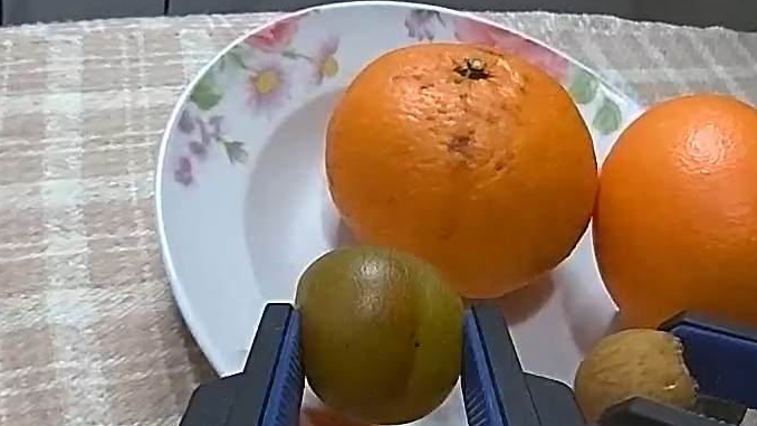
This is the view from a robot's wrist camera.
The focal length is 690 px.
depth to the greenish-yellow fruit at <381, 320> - 109 mm.
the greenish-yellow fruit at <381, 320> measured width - 27 mm.
